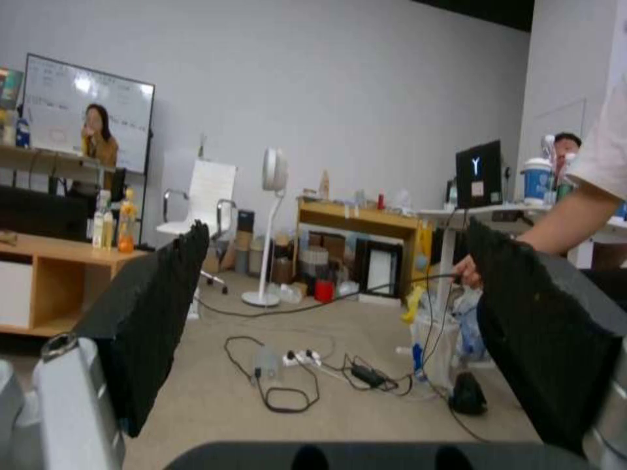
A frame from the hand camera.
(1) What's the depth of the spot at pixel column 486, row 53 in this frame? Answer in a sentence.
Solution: In this image, the depth of the spot at pixel column 486, row 53 is roughly 15.6 feet.
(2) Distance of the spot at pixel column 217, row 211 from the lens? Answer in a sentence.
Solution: The spot at pixel column 217, row 211 appears at a camera distance of 8.7 feet.
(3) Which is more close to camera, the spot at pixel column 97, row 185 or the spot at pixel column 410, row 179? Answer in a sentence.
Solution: Looking at the spot at pixel column 97, row 185 and the spot at pixel column 410, row 179, the camera sits closer to the spot at pixel column 97, row 185.
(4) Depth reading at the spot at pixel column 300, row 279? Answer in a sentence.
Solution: The spot at pixel column 300, row 279 is at a depth of 11.2 feet.
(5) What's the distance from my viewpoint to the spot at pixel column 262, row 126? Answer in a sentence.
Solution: Along the camera's viewing axis, the spot at pixel column 262, row 126 is 14.1 feet out.
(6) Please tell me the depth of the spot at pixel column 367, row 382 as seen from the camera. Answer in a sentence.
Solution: Looking through the camera, the spot at pixel column 367, row 382 is about 5.4 feet away.
